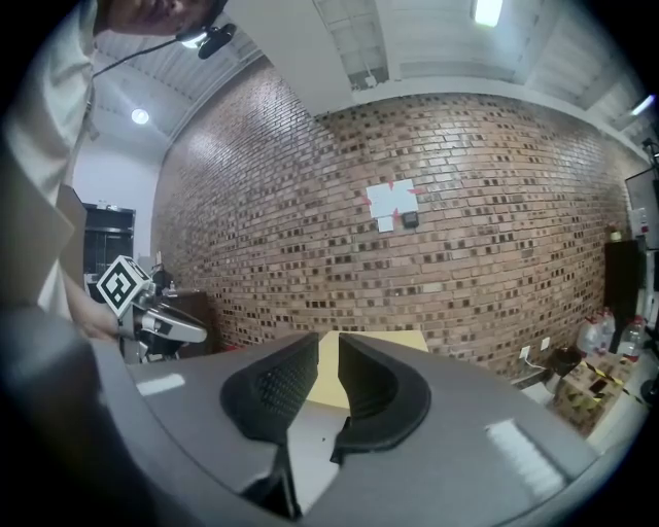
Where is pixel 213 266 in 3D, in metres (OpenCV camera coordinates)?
(-1.347, 0.110, 1.574)

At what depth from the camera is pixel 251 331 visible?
134.1 cm

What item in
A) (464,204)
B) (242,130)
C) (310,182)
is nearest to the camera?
(464,204)

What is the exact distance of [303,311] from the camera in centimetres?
113.2

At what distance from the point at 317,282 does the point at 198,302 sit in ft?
4.68

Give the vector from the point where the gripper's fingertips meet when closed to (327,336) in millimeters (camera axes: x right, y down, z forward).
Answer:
(-1, 472, 856)

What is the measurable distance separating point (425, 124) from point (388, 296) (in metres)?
1.25

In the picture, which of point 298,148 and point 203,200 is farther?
point 203,200

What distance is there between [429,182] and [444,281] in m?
0.62

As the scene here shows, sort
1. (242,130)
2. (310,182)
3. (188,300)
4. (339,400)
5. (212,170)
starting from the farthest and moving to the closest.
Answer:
1. (212,170)
2. (242,130)
3. (188,300)
4. (310,182)
5. (339,400)

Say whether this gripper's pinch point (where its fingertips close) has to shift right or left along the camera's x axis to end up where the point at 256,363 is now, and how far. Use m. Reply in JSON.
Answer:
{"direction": "left", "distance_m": 0.021}

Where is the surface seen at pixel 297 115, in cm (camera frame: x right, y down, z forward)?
(-31.0, -136.5, 118.5)

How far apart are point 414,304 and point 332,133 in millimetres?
1386

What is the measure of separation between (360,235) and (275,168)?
98.3cm

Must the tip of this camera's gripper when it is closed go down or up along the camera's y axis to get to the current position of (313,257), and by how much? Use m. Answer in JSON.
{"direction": "up", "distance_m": 0.045}

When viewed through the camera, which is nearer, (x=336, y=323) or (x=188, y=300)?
(x=336, y=323)

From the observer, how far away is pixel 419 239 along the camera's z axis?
85.6cm

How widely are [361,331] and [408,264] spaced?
0.54 m

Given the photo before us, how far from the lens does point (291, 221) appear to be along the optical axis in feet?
3.84

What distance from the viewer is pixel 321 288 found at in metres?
1.08

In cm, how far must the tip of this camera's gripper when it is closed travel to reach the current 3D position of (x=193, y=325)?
23.8

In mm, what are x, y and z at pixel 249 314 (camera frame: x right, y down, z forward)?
(-759, 552, 1345)

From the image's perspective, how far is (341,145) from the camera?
1.03m

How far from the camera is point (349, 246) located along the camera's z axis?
3.316 ft

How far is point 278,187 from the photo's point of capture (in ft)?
4.03

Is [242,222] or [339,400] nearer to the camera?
[339,400]

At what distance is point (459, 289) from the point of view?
2.506 ft
